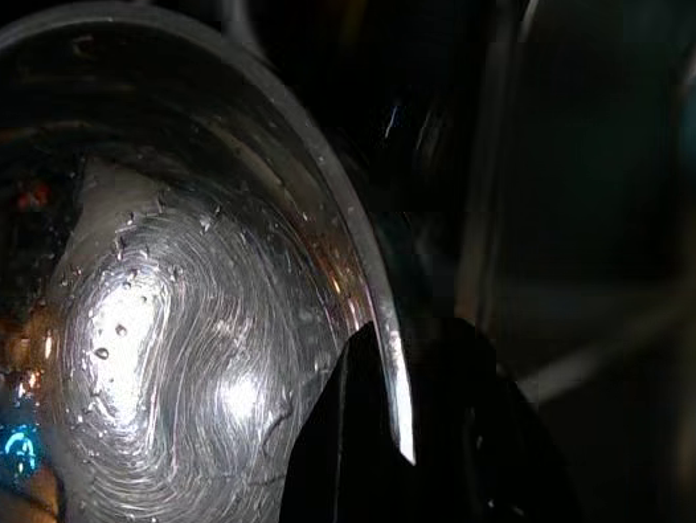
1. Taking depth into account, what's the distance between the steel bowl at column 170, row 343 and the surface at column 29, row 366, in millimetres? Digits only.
46
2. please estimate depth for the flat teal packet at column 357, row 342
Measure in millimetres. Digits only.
no flat teal packet in view
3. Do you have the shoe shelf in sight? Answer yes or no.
no
